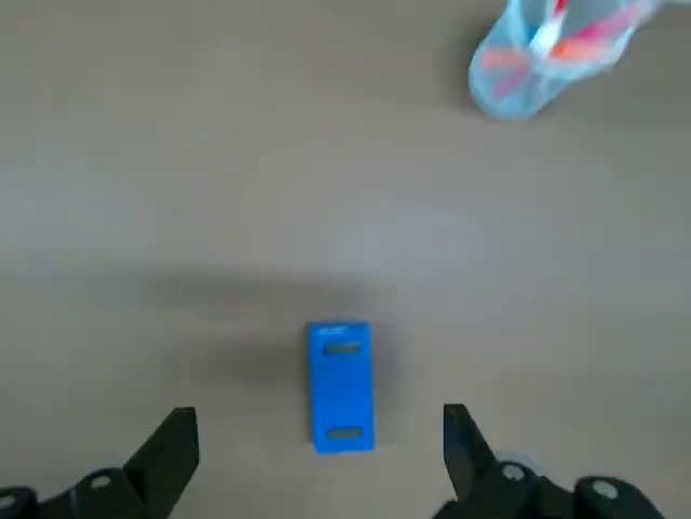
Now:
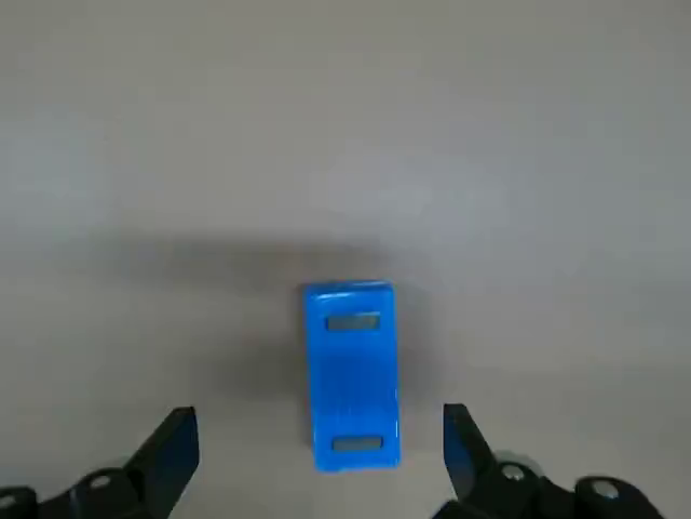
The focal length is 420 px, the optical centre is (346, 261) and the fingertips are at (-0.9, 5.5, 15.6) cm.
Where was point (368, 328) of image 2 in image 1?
[352, 353]
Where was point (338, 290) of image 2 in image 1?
[332, 326]
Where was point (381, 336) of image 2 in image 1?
[361, 359]
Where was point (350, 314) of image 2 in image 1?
[340, 344]
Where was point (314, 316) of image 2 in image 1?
[315, 345]
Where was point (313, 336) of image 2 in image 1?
[315, 359]
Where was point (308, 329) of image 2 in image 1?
[311, 354]
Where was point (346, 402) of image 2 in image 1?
[337, 404]
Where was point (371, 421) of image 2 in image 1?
[355, 416]
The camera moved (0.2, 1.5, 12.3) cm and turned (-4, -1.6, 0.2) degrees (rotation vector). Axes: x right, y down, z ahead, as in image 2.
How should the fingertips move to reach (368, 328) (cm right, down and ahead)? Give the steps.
Same point in image 1: (352, 353)
Lens distortion: small
Corrected for the turn = (352, 353) rotated by (4, 1.6, -0.2) degrees = (364, 323)
Shift in y = 323 − 328 = -5 px, too small to triangulate
Depth ≈ 24.2 cm
Right of the camera = (x − centre x) × depth ÷ focal length = (368 − 346) × 24.2 ÷ 420 = 1.3 cm
Down from the camera = (y − centre y) × depth ÷ focal length = (328 − 261) × 24.2 ÷ 420 = 3.9 cm
From the fingertips = (right, down, depth) − fingertips = (1.3, 3.9, 24.2) − (-0.9, 5.5, 15.6) = (2.2, -1.6, 8.6) cm
If I closed now, would that point be between the fingertips? no
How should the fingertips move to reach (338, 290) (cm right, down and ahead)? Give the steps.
Same point in image 1: (332, 326)
Lens distortion: small
Corrected for the turn = (332, 326) rotated by (4, 1.6, -0.2) degrees = (344, 296)
Shift in x = 344 − 338 = 6 px, too small to triangulate
Depth ≈ 24.7 cm
Right of the camera = (x − centre x) × depth ÷ focal length = (338 − 346) × 24.7 ÷ 420 = -0.5 cm
Down from the camera = (y − centre y) × depth ÷ focal length = (290 − 261) × 24.7 ÷ 420 = 1.7 cm
From the fingertips = (right, down, depth) − fingertips = (-0.5, 1.7, 24.7) − (-0.9, 5.5, 15.6) = (0.4, -3.8, 9.1) cm
If I closed now, would that point be between the fingertips? no
